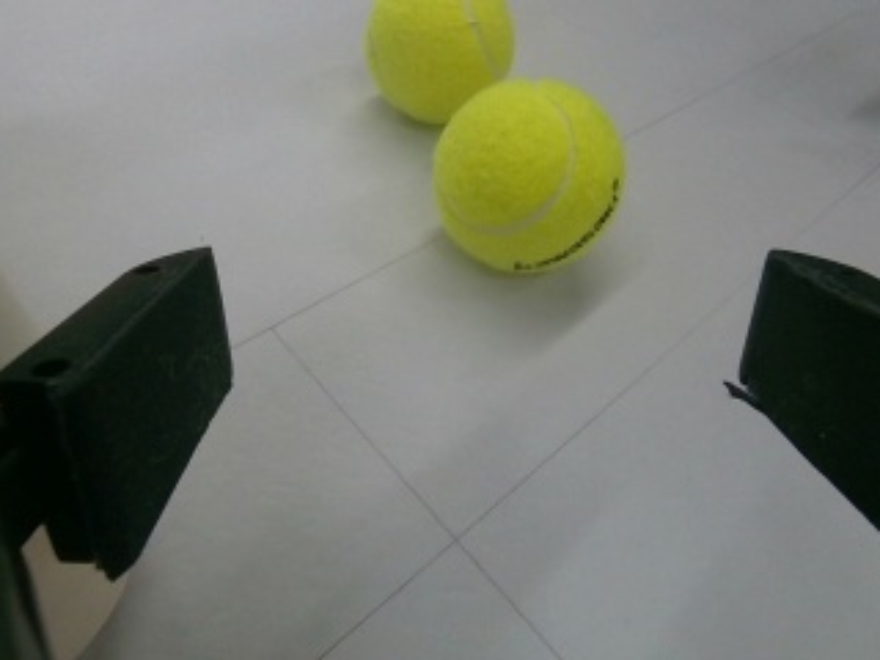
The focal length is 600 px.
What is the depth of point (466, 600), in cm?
14.8
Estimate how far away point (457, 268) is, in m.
0.223
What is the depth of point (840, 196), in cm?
28.4
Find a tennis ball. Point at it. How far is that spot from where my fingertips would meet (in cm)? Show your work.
Where the fingertips would meet: pixel (474, 303), depth: about 10.8 cm
Tennis ball: pixel (438, 39), depth: about 23.9 cm
Forward = object depth - fingertip depth = 23.9 - 10.8 = 13.1 cm
Right of the fingertips: about -0.8 cm
Down from the fingertips: about -11.2 cm
Straight-line distance = sqrt(forward^2 + right^2 + down^2) = sqrt(13.1^2 + (-0.8)^2 + (-11.2)^2) = 17.3 cm
